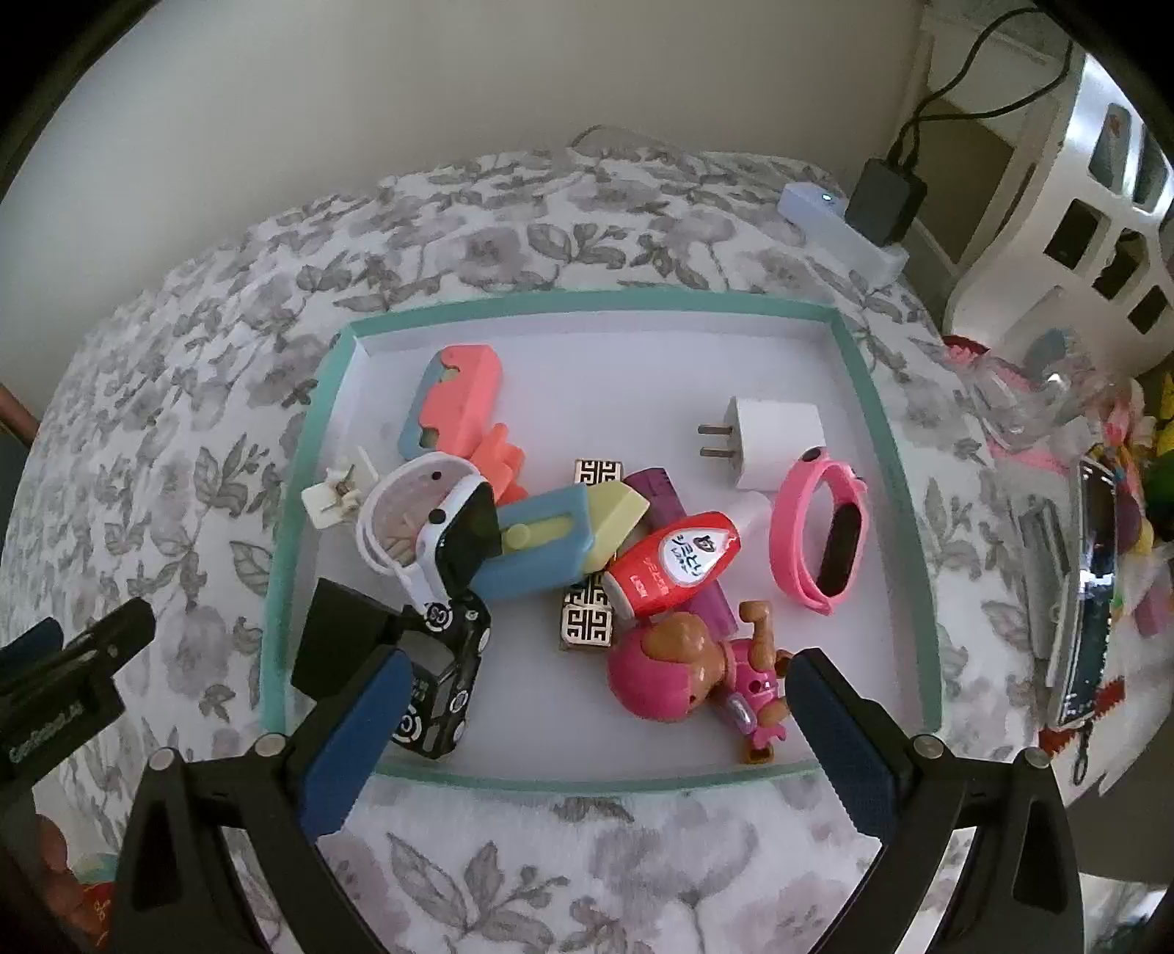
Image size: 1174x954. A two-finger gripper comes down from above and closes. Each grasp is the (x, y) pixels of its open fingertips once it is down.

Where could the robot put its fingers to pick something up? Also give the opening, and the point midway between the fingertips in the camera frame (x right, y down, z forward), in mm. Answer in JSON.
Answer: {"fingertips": [[755, 469], [862, 613]], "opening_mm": 82, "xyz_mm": [94, 10, 182]}

